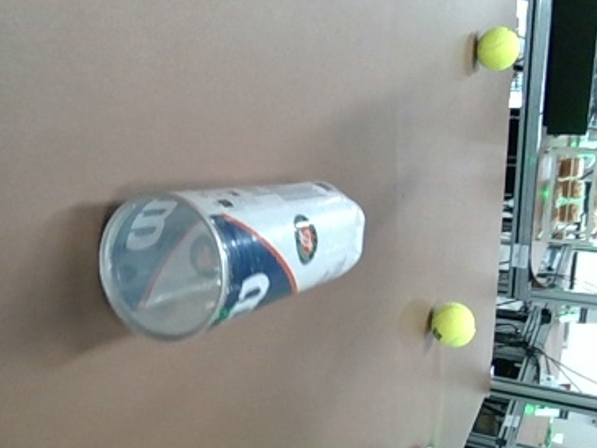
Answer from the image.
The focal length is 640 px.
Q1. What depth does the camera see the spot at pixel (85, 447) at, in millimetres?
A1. 322mm.

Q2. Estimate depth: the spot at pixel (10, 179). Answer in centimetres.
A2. Roughly 27.2cm.

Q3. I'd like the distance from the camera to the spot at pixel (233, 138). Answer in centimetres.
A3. Maybe 43.2cm.

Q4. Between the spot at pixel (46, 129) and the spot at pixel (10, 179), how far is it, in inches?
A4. Looks like 1.2in.

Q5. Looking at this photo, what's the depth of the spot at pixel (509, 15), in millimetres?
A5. Somewhere near 1331mm.

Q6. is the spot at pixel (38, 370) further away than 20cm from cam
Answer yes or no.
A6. yes

